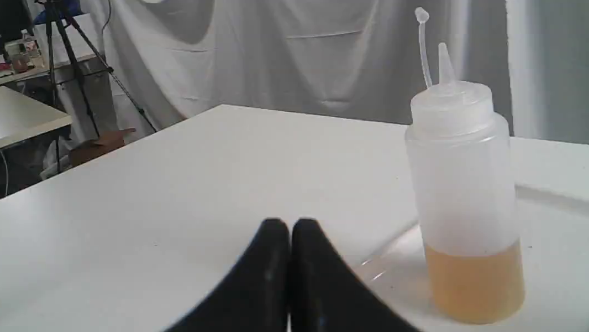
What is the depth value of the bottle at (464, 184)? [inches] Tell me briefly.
About 13.6 inches.
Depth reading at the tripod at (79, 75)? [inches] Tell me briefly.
Approximately 106.6 inches.
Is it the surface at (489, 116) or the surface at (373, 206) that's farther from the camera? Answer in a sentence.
The surface at (373, 206) is the more distant one.
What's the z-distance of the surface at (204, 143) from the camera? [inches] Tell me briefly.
Maybe 36.3 inches.
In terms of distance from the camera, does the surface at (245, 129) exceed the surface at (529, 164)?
yes
